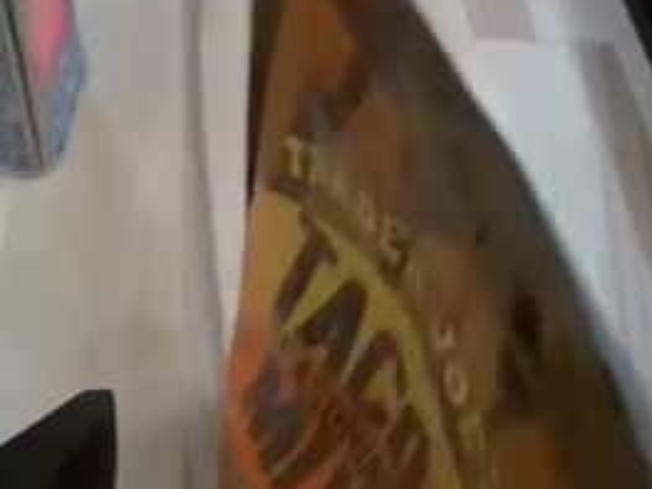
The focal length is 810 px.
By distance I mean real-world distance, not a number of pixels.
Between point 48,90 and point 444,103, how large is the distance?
5.64 inches

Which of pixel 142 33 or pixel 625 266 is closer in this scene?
pixel 625 266

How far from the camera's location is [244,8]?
0.812ft

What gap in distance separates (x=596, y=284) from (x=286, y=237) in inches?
5.08

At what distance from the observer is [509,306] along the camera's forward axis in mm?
69

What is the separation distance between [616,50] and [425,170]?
210mm

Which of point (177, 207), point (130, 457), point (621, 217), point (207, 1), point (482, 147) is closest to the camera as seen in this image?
point (482, 147)

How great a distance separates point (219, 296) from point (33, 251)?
0.152 feet

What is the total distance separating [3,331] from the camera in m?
0.17

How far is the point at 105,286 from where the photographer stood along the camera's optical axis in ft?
0.61

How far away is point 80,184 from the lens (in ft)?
0.66

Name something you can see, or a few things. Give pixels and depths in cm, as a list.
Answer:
- snack packet [440, 326]: 7.7 cm

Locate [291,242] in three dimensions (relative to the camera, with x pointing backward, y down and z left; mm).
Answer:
(-101, 0, 5)

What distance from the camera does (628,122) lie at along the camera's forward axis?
0.24 m

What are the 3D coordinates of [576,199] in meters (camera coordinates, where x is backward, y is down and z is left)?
(-0.224, -0.011, -0.065)

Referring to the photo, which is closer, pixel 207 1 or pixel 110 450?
pixel 110 450

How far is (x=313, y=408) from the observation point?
4.33 inches

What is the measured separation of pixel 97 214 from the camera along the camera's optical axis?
0.647 feet
